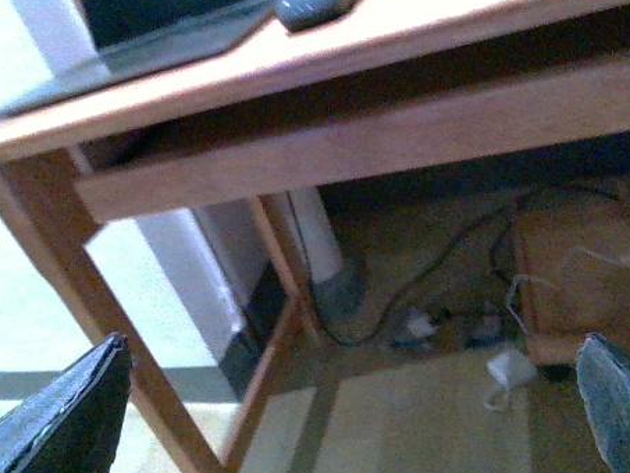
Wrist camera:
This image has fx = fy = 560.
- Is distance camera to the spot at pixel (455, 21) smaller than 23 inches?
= yes
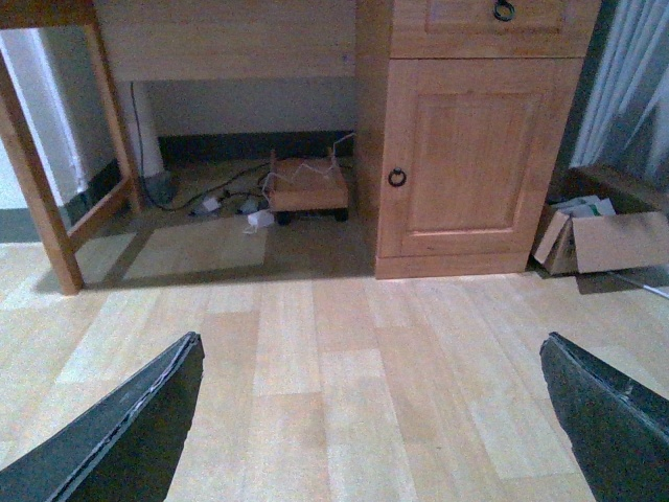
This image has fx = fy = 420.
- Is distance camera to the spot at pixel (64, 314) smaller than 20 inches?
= no
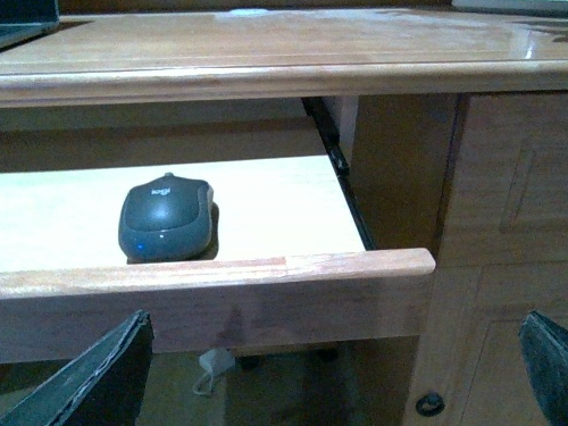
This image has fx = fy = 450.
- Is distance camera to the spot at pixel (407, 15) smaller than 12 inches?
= no
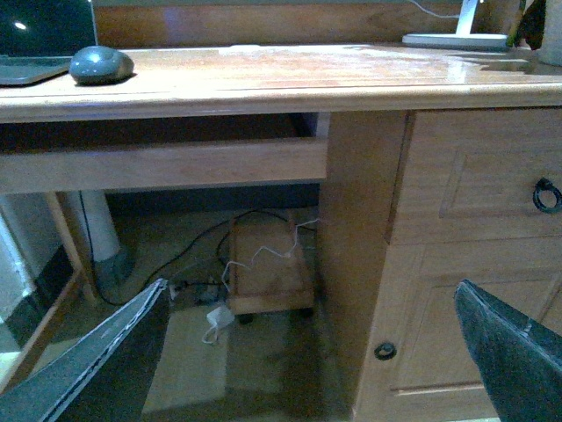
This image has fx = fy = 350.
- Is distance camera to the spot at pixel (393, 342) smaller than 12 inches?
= no
